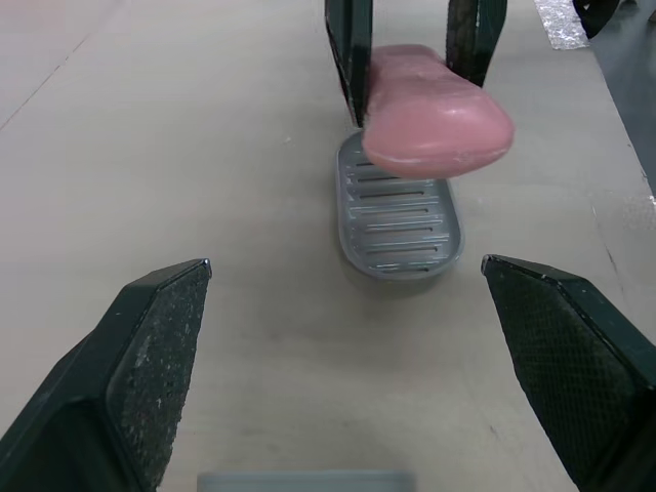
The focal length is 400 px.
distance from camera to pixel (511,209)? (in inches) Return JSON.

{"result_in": 7.6}

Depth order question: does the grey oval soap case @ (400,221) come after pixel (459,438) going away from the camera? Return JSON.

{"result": true}

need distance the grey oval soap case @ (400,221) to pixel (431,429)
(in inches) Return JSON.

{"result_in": 3.7}

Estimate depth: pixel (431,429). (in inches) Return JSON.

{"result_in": 5.4}

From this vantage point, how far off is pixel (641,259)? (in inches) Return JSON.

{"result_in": 6.8}

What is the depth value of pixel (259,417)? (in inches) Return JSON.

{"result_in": 5.5}

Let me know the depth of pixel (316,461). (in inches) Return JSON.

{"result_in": 5.2}

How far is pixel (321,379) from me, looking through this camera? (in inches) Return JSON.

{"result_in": 5.8}

